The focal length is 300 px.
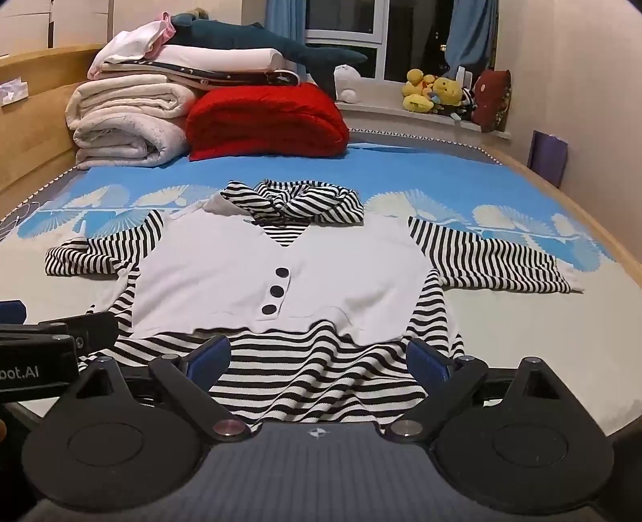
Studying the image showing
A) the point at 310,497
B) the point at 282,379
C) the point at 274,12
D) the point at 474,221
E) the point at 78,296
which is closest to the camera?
the point at 310,497

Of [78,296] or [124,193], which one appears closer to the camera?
[78,296]

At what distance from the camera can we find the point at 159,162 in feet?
3.143

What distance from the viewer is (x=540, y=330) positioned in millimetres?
392

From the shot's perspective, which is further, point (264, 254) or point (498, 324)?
point (264, 254)

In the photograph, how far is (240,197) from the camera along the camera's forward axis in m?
0.626

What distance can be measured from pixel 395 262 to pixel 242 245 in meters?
0.277

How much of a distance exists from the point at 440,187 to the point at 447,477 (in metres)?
0.947

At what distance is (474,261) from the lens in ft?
1.732

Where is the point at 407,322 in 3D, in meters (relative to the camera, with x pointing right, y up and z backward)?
(0.116, -0.081, -0.385)

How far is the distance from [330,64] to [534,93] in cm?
114.5

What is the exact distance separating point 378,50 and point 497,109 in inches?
45.04

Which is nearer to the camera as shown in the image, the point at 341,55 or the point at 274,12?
the point at 341,55

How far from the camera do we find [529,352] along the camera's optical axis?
0.357 metres

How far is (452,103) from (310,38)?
4.009 ft

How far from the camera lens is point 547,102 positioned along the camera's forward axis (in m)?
1.117

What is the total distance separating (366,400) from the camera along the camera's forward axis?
29.8 cm

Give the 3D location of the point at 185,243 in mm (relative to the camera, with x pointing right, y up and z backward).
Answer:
(-257, 34, -531)

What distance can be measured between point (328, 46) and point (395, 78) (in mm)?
598

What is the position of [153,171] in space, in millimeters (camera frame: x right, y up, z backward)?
(-601, 326, -928)

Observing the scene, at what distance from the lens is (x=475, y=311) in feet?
1.407

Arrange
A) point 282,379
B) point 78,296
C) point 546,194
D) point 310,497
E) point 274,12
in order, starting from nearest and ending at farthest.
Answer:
1. point 310,497
2. point 282,379
3. point 78,296
4. point 546,194
5. point 274,12

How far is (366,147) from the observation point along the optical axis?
46.58 inches
